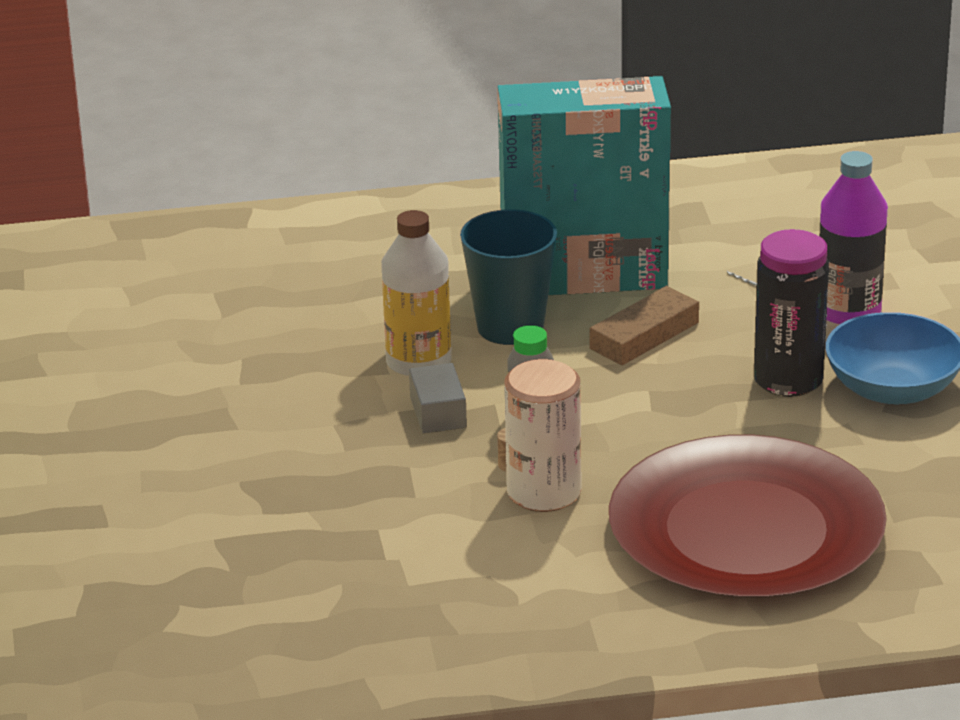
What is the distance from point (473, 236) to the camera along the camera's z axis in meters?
2.783

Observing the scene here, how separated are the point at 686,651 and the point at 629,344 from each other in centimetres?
44.2

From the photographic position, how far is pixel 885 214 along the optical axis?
275.2 centimetres

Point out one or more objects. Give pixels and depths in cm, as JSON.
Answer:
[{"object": "bottle", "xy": [854, 240], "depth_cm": 274.8}, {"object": "cup", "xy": [508, 270], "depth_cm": 272.5}]

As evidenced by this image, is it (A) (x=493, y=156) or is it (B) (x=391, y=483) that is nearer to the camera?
(B) (x=391, y=483)

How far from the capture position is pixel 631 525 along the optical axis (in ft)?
8.227

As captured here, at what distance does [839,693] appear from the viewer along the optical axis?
7.775 ft

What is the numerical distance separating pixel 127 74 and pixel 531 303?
8.182 feet

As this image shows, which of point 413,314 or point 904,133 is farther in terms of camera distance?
point 904,133

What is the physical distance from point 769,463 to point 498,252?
38.0 centimetres

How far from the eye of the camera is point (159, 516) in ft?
8.400

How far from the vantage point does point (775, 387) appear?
2.688 m

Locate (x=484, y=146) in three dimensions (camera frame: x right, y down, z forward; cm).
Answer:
(0.8, -35.8, 486.3)

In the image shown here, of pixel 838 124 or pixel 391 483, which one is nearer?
pixel 391 483

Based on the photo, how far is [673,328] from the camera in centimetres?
278.3

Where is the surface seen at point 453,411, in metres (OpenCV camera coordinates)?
(-0.024, 0.047, 2.653)

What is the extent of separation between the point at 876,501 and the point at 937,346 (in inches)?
10.06

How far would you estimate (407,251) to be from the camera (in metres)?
2.684
